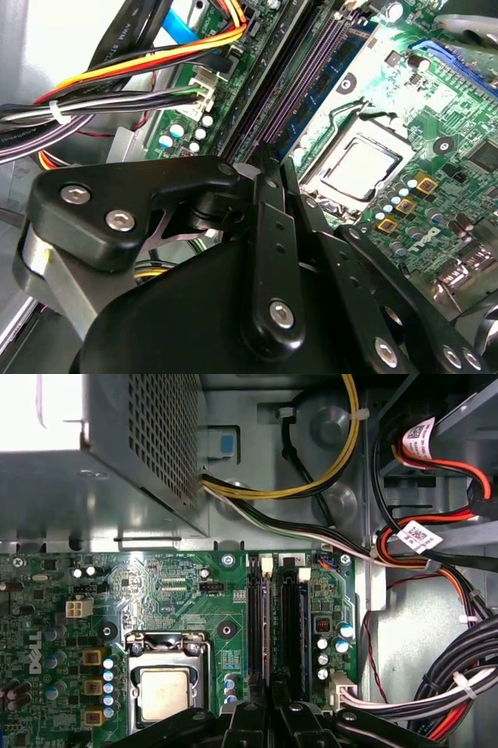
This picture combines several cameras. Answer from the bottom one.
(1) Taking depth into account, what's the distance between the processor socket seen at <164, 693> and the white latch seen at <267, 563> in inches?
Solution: 4 inches
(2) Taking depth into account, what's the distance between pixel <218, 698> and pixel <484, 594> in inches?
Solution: 6 inches
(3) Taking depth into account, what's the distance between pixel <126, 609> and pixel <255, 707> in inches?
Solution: 5 inches
